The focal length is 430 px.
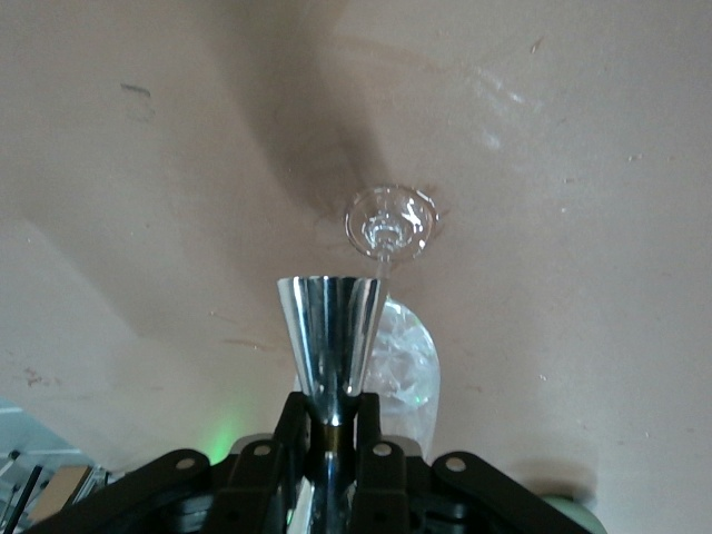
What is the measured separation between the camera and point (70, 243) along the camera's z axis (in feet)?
1.295

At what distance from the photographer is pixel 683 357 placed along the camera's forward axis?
39.2cm

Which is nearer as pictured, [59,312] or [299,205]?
[299,205]

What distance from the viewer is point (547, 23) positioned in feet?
0.769

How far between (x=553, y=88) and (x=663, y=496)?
1.937 ft

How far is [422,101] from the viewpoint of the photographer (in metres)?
0.271

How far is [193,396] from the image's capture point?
555 millimetres

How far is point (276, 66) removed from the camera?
0.268 metres

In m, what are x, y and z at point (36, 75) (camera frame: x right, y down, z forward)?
(-0.220, -0.134, 0.292)

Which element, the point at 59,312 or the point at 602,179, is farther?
the point at 59,312

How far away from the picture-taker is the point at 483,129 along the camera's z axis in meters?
0.278

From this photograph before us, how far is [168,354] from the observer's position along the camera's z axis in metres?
0.497

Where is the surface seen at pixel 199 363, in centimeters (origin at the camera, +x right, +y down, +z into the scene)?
(-18.6, 10.6, 49.9)

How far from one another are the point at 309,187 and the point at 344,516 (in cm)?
23.8

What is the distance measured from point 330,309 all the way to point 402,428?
110mm

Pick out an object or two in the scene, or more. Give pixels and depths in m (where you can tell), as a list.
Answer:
- glass bowl (406, 361)
- cup (330, 335): 0.135 m

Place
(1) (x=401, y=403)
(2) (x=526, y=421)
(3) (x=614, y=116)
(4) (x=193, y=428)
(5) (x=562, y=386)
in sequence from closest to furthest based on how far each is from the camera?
(1) (x=401, y=403)
(3) (x=614, y=116)
(5) (x=562, y=386)
(2) (x=526, y=421)
(4) (x=193, y=428)

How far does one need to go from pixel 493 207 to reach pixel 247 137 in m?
0.183
